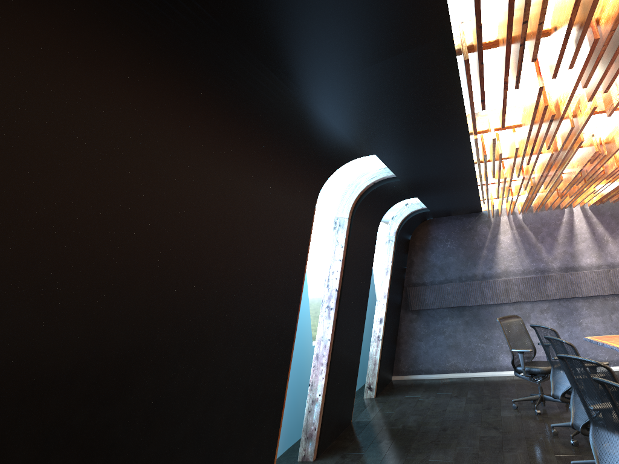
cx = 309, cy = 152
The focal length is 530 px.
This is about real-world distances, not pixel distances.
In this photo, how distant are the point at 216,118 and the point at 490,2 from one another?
1949mm

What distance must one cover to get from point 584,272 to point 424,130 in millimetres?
7224

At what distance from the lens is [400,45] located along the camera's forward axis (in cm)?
280

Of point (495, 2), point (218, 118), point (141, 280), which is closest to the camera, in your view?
point (141, 280)

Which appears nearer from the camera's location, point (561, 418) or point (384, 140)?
point (384, 140)

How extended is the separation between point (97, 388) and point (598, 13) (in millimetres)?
3067

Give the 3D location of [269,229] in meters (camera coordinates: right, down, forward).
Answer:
(-0.31, 0.60, 4.15)

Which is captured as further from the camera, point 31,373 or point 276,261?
point 276,261

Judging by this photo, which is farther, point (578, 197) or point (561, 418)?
point (578, 197)

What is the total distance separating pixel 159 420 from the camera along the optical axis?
9.74 feet

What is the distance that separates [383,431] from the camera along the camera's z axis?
6.86m

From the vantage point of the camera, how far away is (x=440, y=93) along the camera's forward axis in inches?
141

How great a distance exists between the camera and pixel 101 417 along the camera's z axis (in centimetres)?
252

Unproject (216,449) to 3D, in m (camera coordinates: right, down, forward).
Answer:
(-0.64, 2.05, 3.66)

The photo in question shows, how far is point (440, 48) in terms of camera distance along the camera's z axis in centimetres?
289

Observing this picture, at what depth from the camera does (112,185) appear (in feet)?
8.00

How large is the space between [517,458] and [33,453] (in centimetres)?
498

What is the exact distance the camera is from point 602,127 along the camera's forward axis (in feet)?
18.7

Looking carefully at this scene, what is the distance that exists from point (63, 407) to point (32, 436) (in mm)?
162

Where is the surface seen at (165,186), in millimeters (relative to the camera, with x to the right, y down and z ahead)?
(-764, 180, 2823)

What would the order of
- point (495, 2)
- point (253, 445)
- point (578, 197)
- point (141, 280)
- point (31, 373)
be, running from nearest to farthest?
point (31, 373) → point (141, 280) → point (495, 2) → point (253, 445) → point (578, 197)

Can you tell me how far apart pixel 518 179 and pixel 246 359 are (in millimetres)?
4613

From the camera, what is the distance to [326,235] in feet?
32.6
